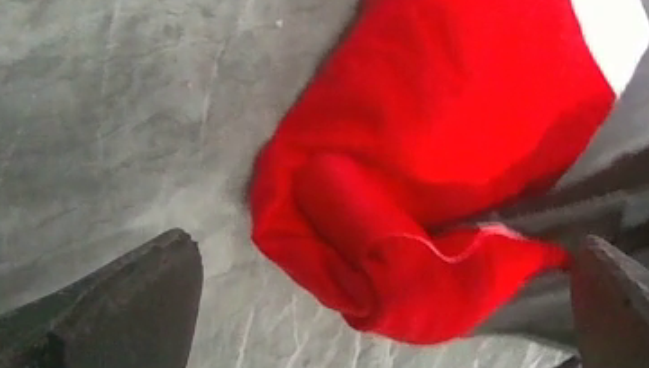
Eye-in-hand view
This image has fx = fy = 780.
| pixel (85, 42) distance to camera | 15.1 cm |
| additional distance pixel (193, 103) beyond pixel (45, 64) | 2.2 cm |
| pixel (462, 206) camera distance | 20.7 cm |
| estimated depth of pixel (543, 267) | 19.7 cm |
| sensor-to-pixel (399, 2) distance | 18.0 cm |
